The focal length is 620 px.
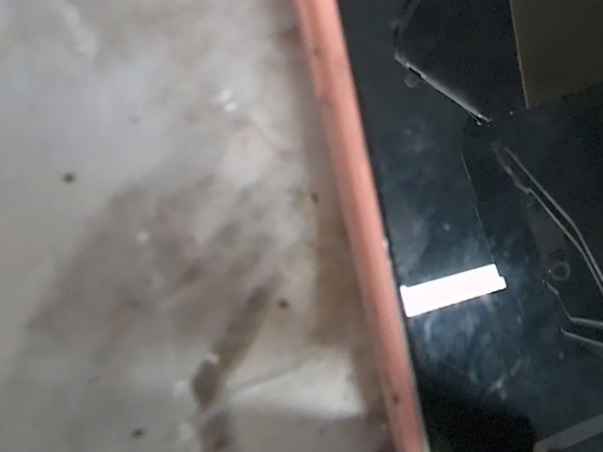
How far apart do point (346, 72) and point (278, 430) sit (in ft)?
0.158

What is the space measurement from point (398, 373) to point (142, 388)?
32 millimetres

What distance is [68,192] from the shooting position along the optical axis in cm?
7.8

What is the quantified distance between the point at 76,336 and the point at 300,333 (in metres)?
0.026

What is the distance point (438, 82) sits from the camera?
0.251ft

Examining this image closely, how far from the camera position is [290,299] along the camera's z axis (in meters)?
0.089

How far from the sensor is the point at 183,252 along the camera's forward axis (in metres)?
0.084

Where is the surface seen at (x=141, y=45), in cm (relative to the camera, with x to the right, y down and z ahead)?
(-1.7, -1.9, 7.6)

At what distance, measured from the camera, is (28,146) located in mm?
76

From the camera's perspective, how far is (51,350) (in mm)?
83

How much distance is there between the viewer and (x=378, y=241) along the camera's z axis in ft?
0.264

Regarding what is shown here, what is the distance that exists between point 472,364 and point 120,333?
45 mm

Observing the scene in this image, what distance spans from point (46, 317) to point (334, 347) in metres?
0.035

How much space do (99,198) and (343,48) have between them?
0.032 m

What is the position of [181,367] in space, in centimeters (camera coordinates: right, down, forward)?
(-1.4, 1.6, 8.8)

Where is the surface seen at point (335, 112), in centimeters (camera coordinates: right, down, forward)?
(0.4, -1.3, 7.7)

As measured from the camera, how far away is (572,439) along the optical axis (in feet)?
0.316

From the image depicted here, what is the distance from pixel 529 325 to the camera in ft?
0.291
